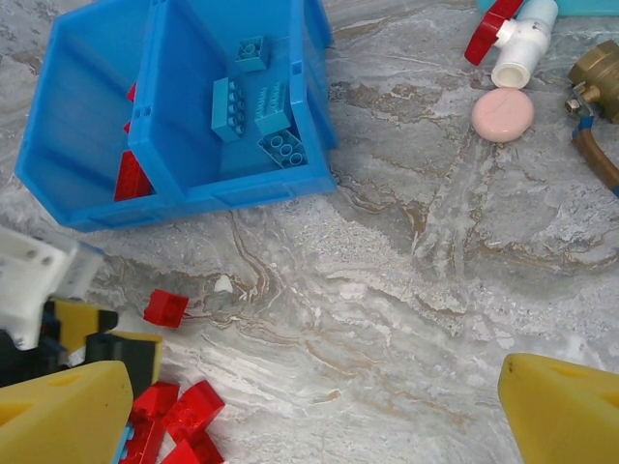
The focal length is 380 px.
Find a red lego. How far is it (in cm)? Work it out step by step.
Pixel: (164, 311)
Edges: (149, 304), (182, 314)
Size in the image = √((182 − 149)² + (314 − 304)²) = 34 px
Actual size ≈ 3.2 cm
Depth = focal length × actual size ÷ size in the image = 380 × 3.2 ÷ 34 = 35.8 cm
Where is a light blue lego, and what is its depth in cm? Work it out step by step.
Pixel: (226, 118)
Edges: (227, 78), (227, 141)
Size in the image = 141 − 78 = 63 px
Actual size ≈ 7.0 cm
Depth = focal length × actual size ÷ size in the image = 380 × 7.0 ÷ 63 = 42.2 cm
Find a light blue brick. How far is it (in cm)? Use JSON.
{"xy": [284, 149], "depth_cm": 37.9}
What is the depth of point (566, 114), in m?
0.32
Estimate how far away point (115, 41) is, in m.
0.45
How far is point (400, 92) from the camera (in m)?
0.38
